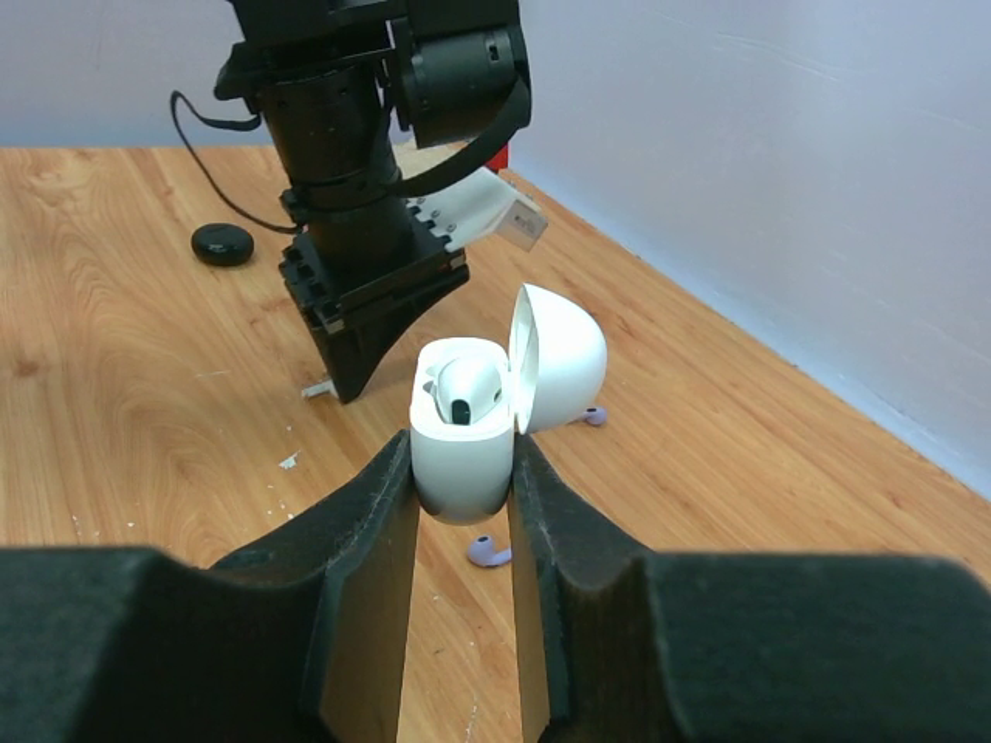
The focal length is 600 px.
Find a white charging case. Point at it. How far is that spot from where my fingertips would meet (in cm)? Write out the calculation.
Where the fingertips would meet: at (464, 447), depth ≈ 14.9 cm
White charging case: at (552, 370), depth ≈ 11.1 cm
Ahead = object depth − fingertip depth = 11.1 − 14.9 = -3.8 cm
Right of the fingertips ≈ 1.8 cm
Down from the fingertips ≈ -1.9 cm
Distance = √(ahead² + right² + down²) = √((-3.8)² + 1.8² + (-1.9)²) = 4.6 cm
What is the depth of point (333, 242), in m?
0.322
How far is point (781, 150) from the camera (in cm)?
58.9
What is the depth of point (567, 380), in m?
0.112
